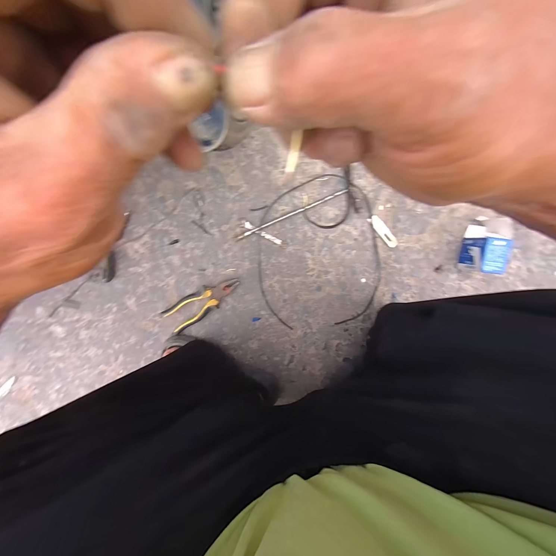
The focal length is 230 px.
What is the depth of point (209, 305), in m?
0.51
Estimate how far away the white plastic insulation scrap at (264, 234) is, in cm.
51.3
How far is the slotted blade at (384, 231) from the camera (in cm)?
52.0
